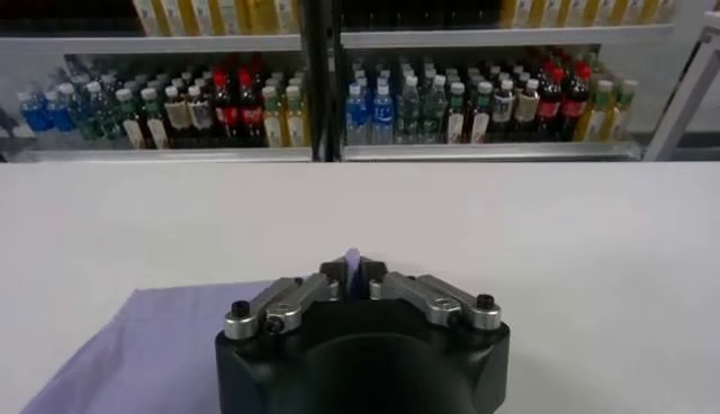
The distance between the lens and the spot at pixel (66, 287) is 22.0 cm.
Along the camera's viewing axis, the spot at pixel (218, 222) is 26.4 cm out.
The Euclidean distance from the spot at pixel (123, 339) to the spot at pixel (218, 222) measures 9.5 cm.
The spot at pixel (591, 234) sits 25.0 cm from the camera.
